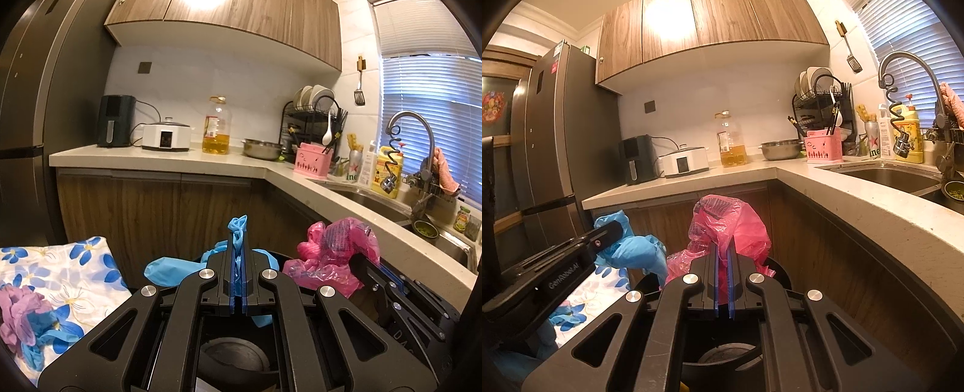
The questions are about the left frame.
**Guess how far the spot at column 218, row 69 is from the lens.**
41.7 inches.

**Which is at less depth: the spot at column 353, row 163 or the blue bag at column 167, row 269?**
The blue bag at column 167, row 269 is nearer.

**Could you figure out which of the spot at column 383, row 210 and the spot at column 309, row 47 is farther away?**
I think the spot at column 309, row 47.

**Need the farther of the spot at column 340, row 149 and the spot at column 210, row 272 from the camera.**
That's the spot at column 340, row 149.

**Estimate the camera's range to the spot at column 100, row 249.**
Roughly 12.2 inches.

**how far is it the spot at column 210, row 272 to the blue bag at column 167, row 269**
Close to 1.9 inches.

